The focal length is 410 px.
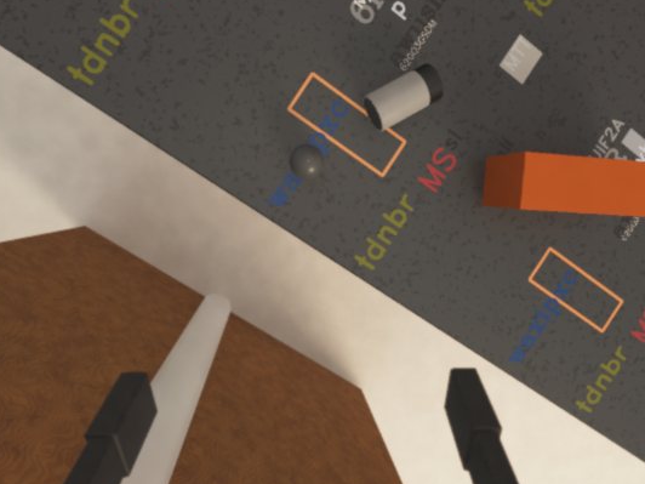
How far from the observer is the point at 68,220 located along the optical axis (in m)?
1.160

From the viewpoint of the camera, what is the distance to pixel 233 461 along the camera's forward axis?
640 millimetres

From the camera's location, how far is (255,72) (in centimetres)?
34.5

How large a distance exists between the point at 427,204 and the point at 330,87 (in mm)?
138

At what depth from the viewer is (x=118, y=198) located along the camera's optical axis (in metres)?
1.168

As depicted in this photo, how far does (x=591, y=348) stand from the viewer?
41.9 cm

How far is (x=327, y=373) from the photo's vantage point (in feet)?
4.176

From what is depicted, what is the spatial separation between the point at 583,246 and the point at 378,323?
37.12 inches

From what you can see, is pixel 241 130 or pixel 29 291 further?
pixel 29 291

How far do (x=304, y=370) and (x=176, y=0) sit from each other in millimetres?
1015

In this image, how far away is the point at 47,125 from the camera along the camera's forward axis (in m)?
1.122

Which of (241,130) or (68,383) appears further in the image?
(68,383)

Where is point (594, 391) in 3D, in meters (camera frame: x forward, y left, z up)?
(0.426, -0.287, -0.157)

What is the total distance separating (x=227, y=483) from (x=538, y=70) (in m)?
0.643

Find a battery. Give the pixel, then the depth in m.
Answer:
(404, 96), 0.330 m

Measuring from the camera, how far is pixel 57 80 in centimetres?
32.9

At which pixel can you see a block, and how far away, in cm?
(572, 183), 32.7 cm

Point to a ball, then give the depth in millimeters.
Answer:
(307, 161), 331 millimeters

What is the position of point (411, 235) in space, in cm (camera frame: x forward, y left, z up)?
(38.1, -8.4, 0.6)

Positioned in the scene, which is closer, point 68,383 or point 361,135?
point 361,135
